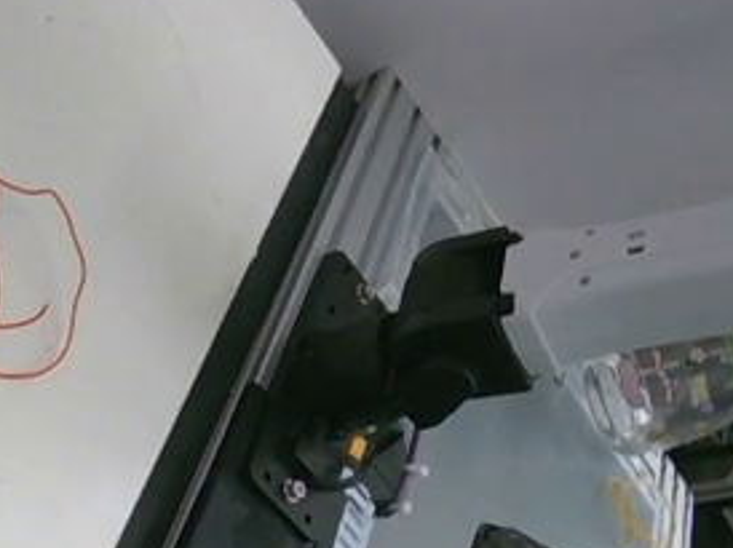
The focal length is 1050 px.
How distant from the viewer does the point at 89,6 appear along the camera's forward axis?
591 millimetres

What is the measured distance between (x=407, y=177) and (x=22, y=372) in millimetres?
426

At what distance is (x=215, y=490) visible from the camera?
55.1 centimetres

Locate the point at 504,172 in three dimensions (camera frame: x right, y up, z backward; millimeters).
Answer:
(109, 80, -908)

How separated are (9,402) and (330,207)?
1.060 feet

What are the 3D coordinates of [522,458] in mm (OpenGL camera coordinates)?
(124, -149, -860)

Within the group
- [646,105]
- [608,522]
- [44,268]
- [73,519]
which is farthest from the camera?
[608,522]

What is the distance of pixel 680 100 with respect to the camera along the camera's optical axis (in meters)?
0.838

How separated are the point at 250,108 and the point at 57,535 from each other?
1.075ft

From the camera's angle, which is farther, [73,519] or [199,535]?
[199,535]

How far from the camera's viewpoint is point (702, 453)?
213.2 centimetres

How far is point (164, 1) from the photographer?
2.131 feet

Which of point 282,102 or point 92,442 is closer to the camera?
point 92,442

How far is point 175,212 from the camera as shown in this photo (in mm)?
599

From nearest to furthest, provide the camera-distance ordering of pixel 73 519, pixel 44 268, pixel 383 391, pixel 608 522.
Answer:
1. pixel 73 519
2. pixel 44 268
3. pixel 383 391
4. pixel 608 522

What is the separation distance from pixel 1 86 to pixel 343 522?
31.9 cm

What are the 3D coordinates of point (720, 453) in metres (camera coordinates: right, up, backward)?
(0.673, -0.350, -2.116)

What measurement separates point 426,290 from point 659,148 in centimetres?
35.3

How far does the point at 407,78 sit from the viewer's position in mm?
867

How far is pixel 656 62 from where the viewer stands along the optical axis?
82.2 centimetres

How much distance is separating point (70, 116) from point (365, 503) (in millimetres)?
297

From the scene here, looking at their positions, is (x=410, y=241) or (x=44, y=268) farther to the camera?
(x=410, y=241)

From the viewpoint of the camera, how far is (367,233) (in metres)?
0.763
